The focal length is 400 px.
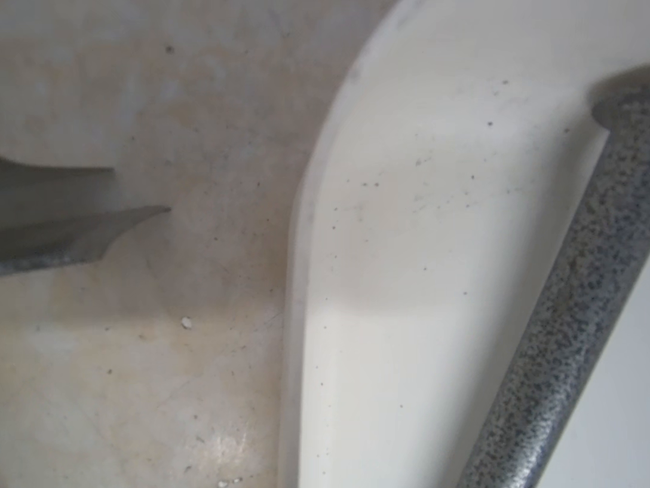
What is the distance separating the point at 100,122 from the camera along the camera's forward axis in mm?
121

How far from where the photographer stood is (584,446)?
0.159 m

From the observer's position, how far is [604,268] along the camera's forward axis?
123 mm

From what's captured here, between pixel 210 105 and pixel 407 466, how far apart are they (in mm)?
140

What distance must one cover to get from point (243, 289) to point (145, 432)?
63 mm

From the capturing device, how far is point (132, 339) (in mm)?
130

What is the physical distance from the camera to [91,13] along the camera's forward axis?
0.117 m

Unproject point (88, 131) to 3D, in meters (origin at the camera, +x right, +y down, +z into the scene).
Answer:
(-0.074, -0.032, 0.120)

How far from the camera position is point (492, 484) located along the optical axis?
0.416 feet

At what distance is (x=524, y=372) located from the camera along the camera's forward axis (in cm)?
12.7

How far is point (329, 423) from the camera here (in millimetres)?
145

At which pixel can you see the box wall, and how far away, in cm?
[405, 234], 13.8 cm

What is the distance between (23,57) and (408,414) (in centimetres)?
16.6

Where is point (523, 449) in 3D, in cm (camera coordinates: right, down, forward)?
(6.0, 5.9, 12.5)

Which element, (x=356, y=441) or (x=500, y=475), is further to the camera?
(x=356, y=441)

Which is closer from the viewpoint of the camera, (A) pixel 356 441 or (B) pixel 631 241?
(B) pixel 631 241

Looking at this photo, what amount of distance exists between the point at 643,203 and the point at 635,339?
59 millimetres
